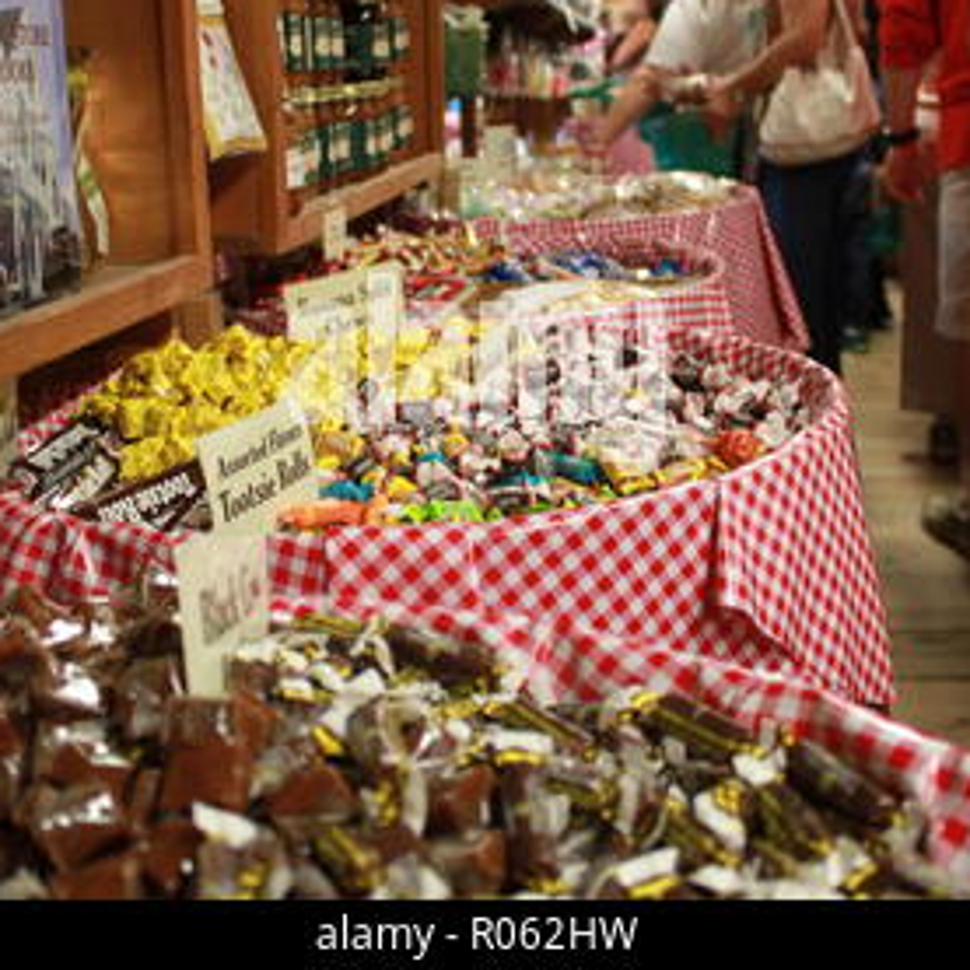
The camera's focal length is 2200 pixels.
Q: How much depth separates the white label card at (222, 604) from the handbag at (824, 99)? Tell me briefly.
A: Just about 2.61 m.
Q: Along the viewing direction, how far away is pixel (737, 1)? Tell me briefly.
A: It's about 4.01 m away.
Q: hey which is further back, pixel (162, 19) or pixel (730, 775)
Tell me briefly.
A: Looks like pixel (162, 19).
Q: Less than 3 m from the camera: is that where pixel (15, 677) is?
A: yep
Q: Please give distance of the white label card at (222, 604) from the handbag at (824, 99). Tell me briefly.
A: 2.78 m or so.
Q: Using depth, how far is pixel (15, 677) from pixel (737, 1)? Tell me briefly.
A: 3.14 m
